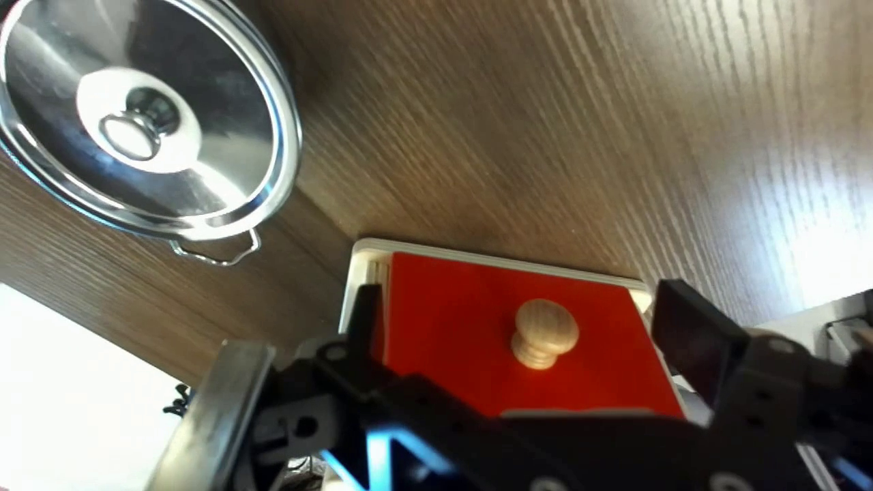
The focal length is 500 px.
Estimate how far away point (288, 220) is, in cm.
22.6
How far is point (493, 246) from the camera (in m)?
0.236
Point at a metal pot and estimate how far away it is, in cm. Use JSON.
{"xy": [150, 121], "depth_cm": 15.6}
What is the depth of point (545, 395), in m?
0.178
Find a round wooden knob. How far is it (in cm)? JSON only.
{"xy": [547, 329], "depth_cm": 18.1}
